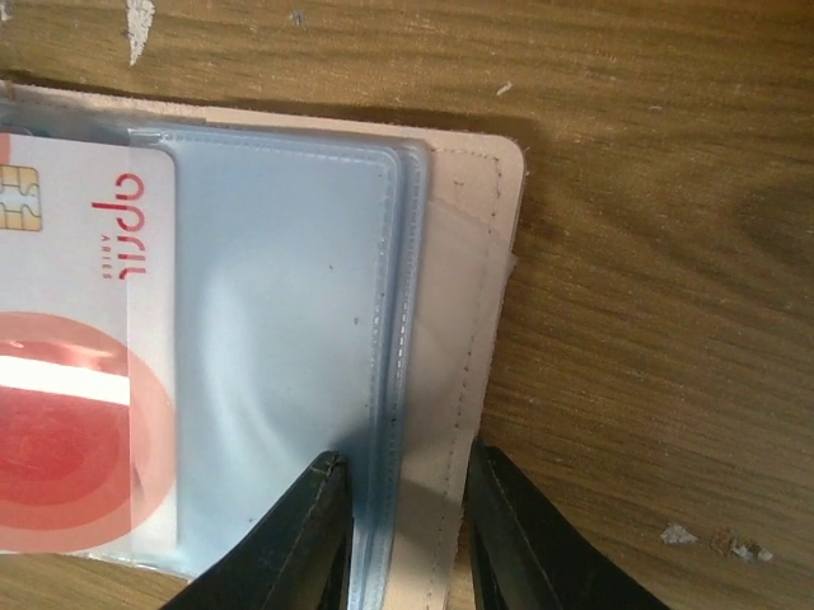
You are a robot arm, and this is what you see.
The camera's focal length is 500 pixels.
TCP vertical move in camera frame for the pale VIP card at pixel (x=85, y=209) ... up
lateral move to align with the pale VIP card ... left 6cm
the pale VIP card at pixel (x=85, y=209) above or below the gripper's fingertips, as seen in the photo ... above
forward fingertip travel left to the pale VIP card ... 2cm
